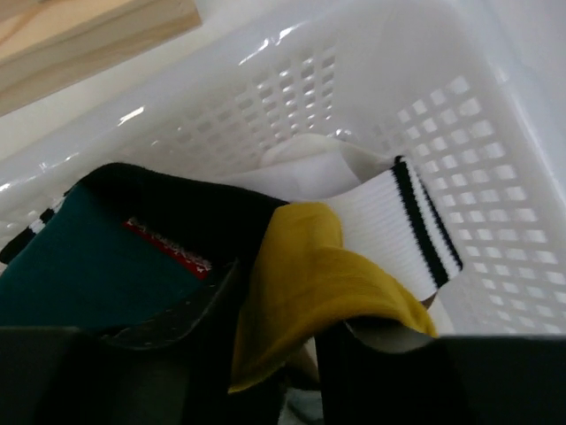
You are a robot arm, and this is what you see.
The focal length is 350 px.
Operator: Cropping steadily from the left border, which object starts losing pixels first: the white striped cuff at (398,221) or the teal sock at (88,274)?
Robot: the teal sock
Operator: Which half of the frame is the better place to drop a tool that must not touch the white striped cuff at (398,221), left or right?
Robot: left
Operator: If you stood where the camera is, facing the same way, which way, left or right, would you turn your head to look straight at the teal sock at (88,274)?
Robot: left
